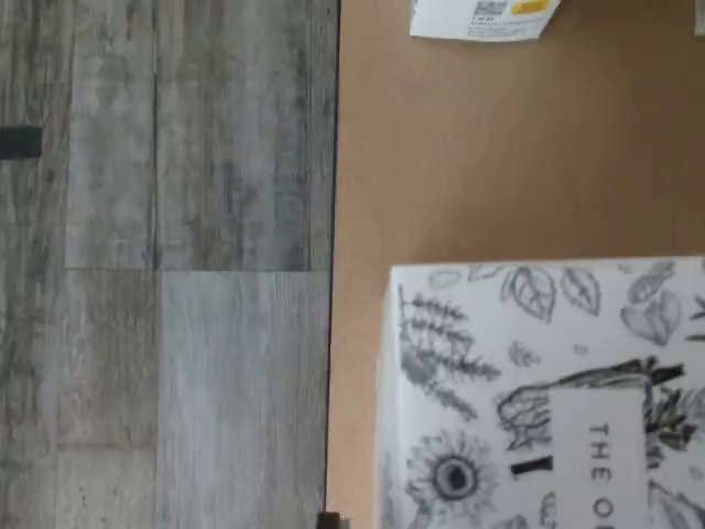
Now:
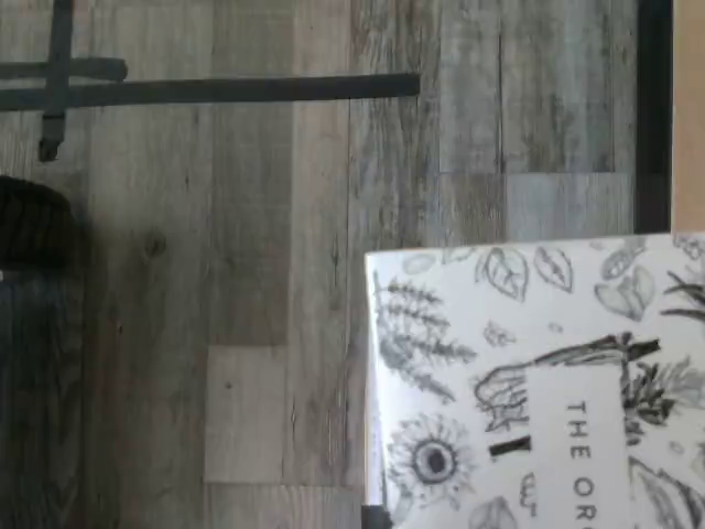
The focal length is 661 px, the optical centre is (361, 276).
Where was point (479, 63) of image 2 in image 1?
[126, 114]
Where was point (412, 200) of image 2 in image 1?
[25, 307]
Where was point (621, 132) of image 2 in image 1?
[321, 215]
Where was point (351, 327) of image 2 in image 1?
out of view
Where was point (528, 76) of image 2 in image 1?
[194, 134]
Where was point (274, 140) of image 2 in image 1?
out of view
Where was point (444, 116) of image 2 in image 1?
[74, 187]
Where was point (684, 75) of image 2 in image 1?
[348, 146]
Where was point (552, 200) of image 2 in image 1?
[224, 308]
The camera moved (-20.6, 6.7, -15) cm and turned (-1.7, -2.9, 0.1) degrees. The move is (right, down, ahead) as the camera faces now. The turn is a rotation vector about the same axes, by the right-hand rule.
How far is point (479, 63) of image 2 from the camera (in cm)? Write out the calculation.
Same point in image 1: (126, 114)
Lens distortion: small
With the camera's turn undone = (126, 114) rotated by (1.7, 2.9, -0.1) degrees = (161, 96)
Disparity in x = 161 − 479 = -318 px
Pixels from centre = 161 − 361 = -200 px
Depth = (focal length × move right − pixels from centre × move ahead) / disparity = (661 × (-20.6) − (-200) × (-15)) / (-318) = (-13616.6 − 3000) / (-318) = -16616.6 / (-318) = 52.3 cm
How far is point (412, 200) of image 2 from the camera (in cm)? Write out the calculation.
Same point in image 1: (25, 307)
Lens distortion: small
With the camera's turn undone = (25, 307) rotated by (1.7, 2.9, -0.1) degrees = (66, 287)
Disparity in x = 66 − 412 = -346 px
Pixels from centre = 66 − 361 = -295 px
Depth = (focal length × move right − pixels from centre × move ahead) / disparity = (661 × (-20.6) − (-295) × (-15)) / (-346) = (-13616.6 − 4425) / (-346) = -18041.6 / (-346) = 52.1 cm
